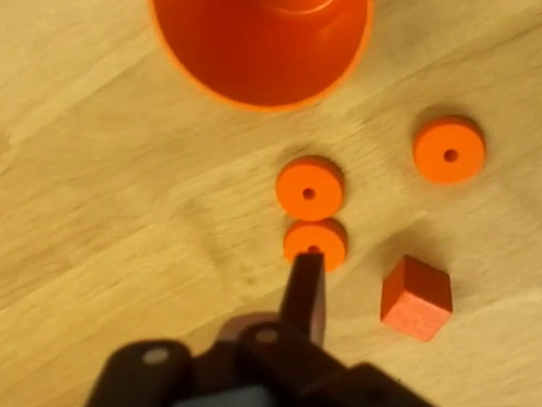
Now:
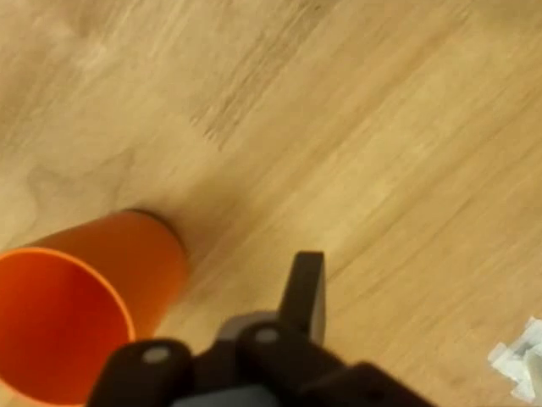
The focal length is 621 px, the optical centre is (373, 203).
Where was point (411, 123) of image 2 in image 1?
out of view
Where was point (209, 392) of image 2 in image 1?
on the gripper
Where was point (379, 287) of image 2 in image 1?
out of view
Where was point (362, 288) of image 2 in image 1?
out of view
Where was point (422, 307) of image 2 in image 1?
out of view
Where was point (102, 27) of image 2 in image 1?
out of view
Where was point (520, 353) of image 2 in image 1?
out of view
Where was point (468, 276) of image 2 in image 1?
out of view
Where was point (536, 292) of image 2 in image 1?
out of view
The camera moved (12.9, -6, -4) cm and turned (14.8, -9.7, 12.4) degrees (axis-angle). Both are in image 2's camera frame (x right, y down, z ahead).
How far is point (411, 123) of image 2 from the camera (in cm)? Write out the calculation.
Same point in image 1: out of view, so can't triangulate
Depth ≈ 30.4 cm
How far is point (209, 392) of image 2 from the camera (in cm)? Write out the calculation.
Same point in image 1: it moves with the camera, so can't triangulate
Depth ≈ 11.0 cm
